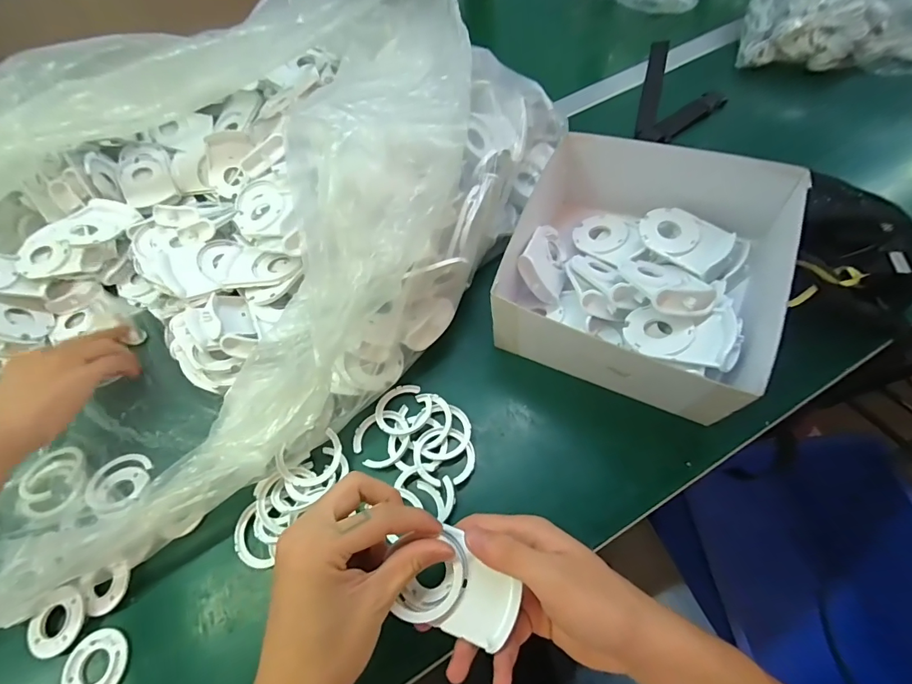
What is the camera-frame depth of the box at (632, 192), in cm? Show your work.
Opposite edges: (500, 262), (784, 318)
Actual size parallel to the image plane ~ 26.2 cm
Apparent size = sqrt((784 - 500)**2 + (318 - 262)**2) = 289 px
Focal length ~ 430 px
Distance from the camera = focal length * actual size / apparent size = 430 * 26.2 / 289 = 39.0 cm
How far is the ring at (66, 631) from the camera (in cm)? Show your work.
Opposite edges: (80, 592), (33, 655)
Actual size parallel to the image plane ~ 5.9 cm
Apparent size = sqrt((80 - 33)**2 + (655 - 592)**2) = 79 px
Distance from the camera = focal length * actual size / apparent size = 430 * 5.9 / 79 = 32.1 cm
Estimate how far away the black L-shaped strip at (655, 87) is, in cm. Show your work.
Opposite edges: (665, 40), (665, 143)
Actual size parallel to the image plane ~ 14.2 cm
Apparent size = 143 - 40 = 103 px
Distance from the camera = focal length * actual size / apparent size = 430 * 14.2 / 103 = 59.3 cm
